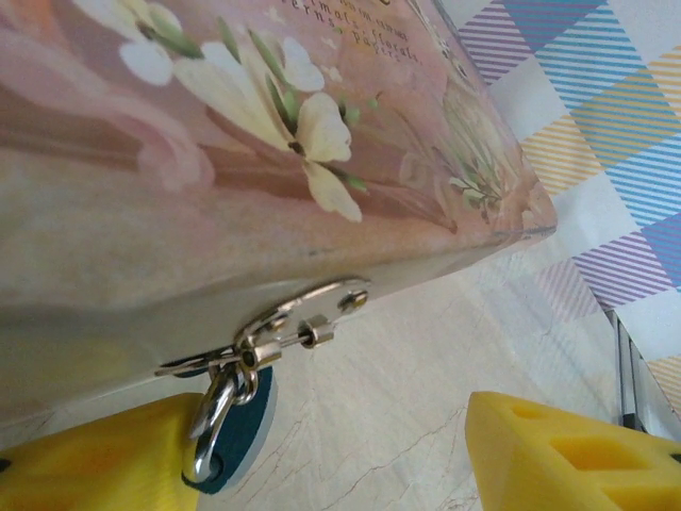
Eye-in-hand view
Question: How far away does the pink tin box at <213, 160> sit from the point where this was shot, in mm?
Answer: Approx. 53 mm

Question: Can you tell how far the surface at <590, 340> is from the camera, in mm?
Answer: Approx. 423 mm

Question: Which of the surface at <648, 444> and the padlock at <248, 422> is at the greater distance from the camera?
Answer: The padlock at <248, 422>

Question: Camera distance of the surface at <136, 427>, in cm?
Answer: Approx. 7.4 cm

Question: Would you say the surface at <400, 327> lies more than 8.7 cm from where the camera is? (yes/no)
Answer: Yes

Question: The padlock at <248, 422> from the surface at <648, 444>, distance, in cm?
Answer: Approx. 7.1 cm

